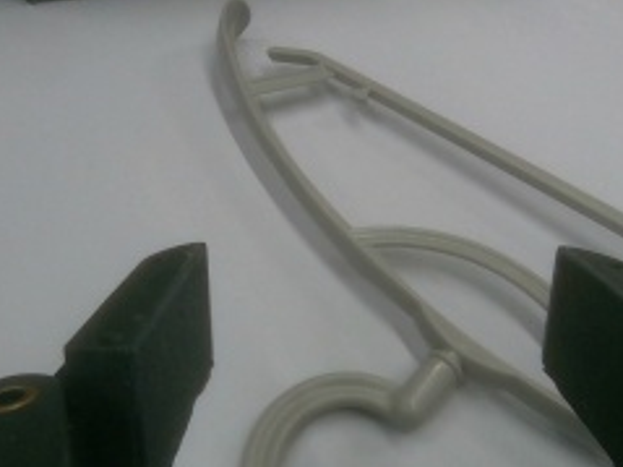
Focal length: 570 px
Depth estimate for point [608, 11], please. [cm] Tell me briefly. The depth is 40.1 cm.
camera to point [160, 76] distance pls
[cm] Tell me briefly. Around 30.3 cm.
Is point [316, 350] less than 8.1 cm out from the lens? No.
I want to know how far point [621, 392] is from the camera. [cm] Tell me briefly. Its depth is about 7.8 cm.
Which one is less deep in the scene, point [63, 61] or point [517, 259]? Tell me briefly. Point [517, 259] is the nearer one.
